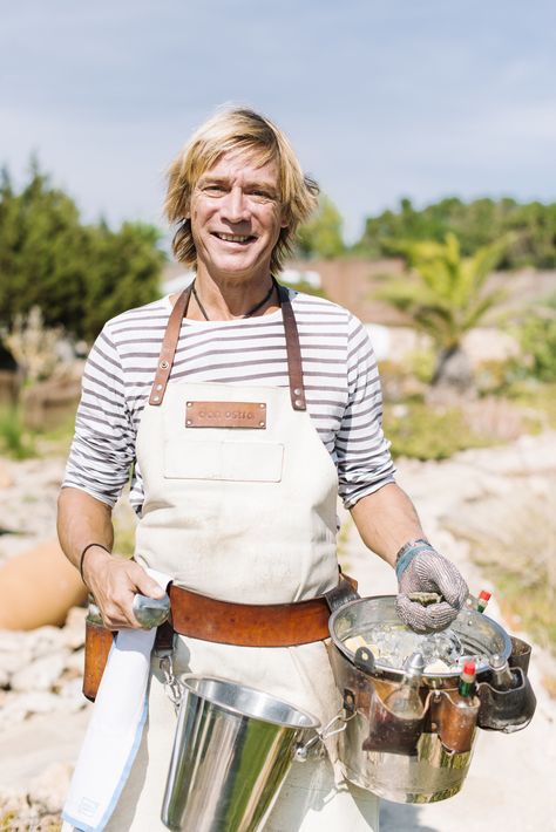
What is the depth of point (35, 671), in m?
4.332
